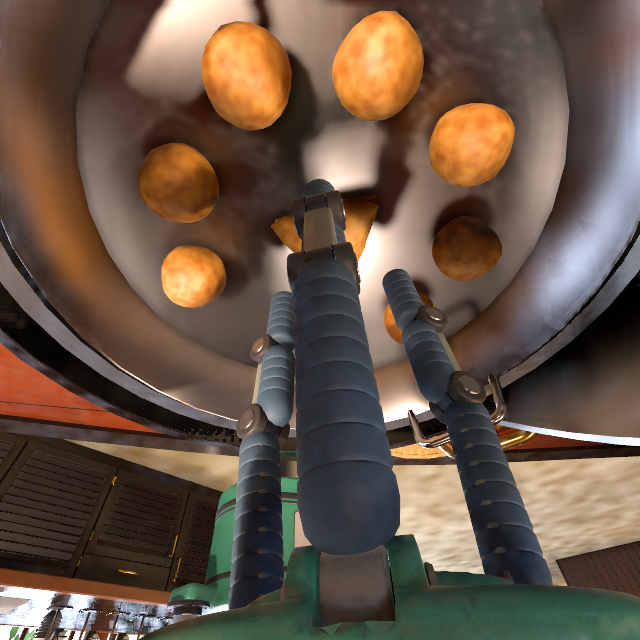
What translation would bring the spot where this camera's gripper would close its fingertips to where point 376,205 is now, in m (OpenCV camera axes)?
(0.024, -0.042, 0.015)

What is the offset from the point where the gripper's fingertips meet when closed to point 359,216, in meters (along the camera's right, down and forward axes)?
(0.015, -0.036, 0.015)

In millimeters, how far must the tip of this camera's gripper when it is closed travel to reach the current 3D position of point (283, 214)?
61

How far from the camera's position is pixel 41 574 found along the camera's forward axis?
1.81 meters

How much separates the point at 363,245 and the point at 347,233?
0.69 inches

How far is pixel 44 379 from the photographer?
61.6 centimetres

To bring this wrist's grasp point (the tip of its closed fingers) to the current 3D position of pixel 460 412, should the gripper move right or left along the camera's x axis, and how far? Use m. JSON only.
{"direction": "right", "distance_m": 0.043}

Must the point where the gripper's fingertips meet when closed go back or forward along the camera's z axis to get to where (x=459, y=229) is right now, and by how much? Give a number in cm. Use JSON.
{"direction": "forward", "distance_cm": 2.2}

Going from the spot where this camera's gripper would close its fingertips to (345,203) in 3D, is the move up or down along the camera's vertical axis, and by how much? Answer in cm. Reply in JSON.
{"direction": "up", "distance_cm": 4.4}

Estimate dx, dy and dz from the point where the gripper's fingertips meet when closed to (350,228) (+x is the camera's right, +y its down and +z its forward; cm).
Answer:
(1.0, -2.9, 1.6)

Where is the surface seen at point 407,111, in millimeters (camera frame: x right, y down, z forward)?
(45, -108, 173)

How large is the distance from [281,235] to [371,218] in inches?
2.10

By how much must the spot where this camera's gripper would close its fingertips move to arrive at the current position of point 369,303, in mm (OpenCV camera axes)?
(30, 11, 80)

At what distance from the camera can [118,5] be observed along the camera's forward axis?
0.14 metres

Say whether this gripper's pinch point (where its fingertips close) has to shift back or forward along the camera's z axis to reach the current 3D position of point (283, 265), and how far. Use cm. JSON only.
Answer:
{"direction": "forward", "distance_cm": 5.6}

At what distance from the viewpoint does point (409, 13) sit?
14.8 cm

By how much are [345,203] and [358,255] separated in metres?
0.03

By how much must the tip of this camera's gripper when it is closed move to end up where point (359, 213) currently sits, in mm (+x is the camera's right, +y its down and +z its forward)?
(15, -37, 15)

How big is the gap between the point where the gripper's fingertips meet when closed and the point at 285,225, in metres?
0.05

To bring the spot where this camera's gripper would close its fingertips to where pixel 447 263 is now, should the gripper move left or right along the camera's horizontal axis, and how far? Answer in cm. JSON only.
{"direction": "right", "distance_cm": 6.9}
